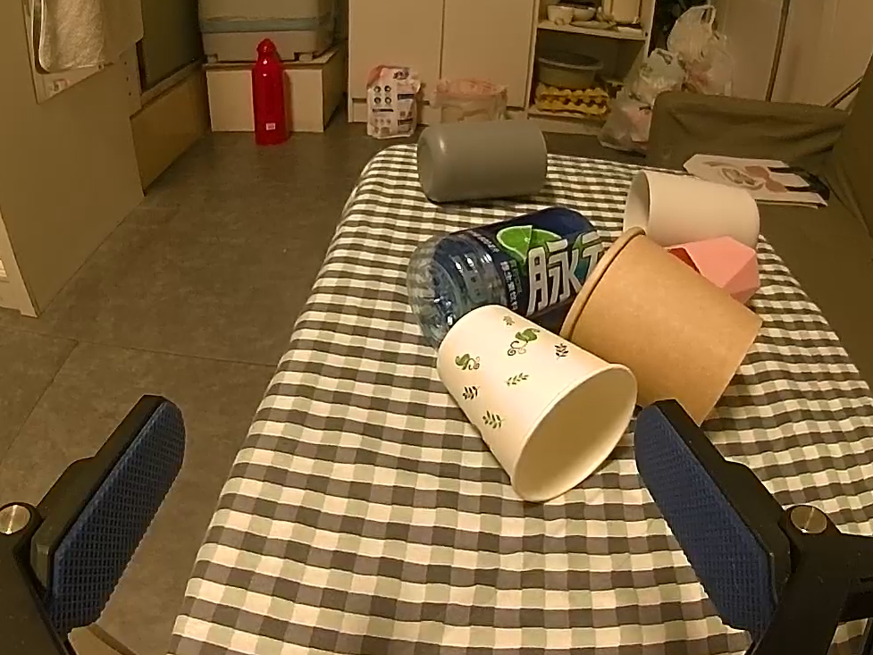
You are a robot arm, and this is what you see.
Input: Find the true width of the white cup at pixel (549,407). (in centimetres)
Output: 5.7 centimetres
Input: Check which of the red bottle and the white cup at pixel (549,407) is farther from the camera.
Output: The red bottle
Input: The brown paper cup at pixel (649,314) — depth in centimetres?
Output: 23.5 centimetres
